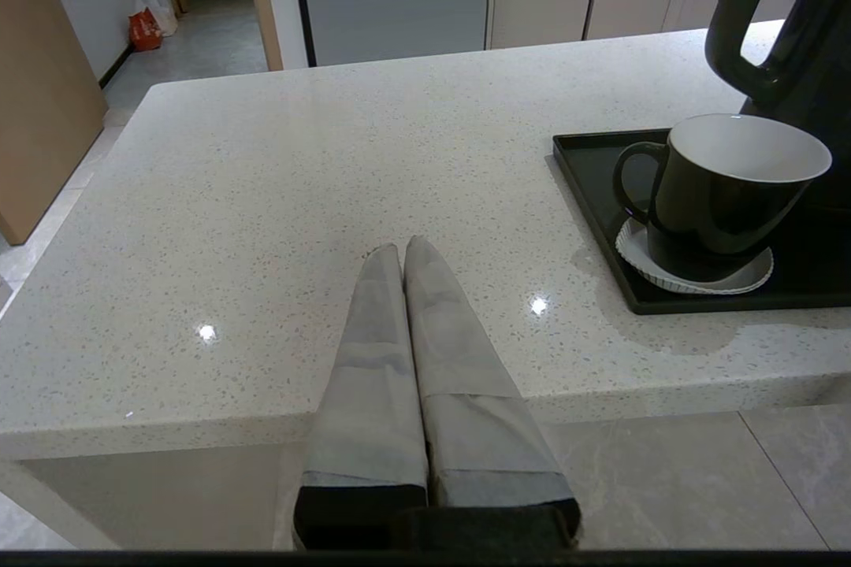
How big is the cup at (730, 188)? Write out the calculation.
Physical span ≈ 10.4 cm
Opposite edges: (690, 118), (765, 247)
Apparent span = √((765 − 690)² + (247 − 118)²) = 149 px
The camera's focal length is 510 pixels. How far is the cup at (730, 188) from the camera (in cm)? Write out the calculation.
Depth = focal length × physical span ÷ apparent span = 510 × 10.4 ÷ 149 = 35.6 cm
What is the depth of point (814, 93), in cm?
37.9
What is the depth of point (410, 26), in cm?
161.7
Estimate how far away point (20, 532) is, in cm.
130.0
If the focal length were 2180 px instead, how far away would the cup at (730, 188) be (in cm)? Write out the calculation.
Depth = focal length × physical span ÷ apparent span = 2180 × 10.4 ÷ 149 = 152.2 cm
